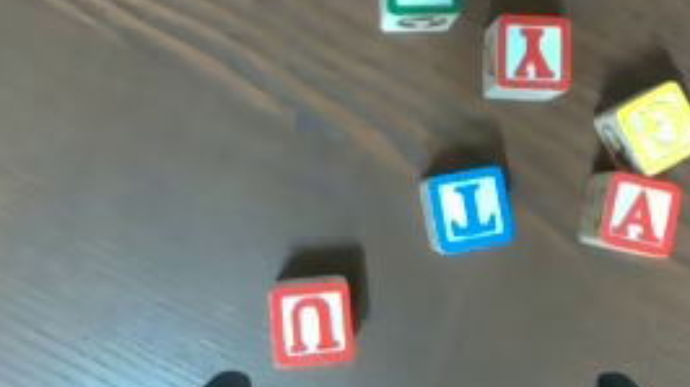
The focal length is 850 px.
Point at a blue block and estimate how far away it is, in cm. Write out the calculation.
Pixel: (468, 198)
Edge pixels: (429, 218), (510, 203)
Size in the image = sqrt((510 - 429)^2 + (218 - 203)^2) = 82 px
Physical size: about 3.3 cm
Depth = focal length * physical size / size in the image = 850 * 3.3 / 82 = 34.2 cm
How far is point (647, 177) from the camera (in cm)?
34.1
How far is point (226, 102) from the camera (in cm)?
35.5
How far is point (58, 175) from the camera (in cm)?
34.4
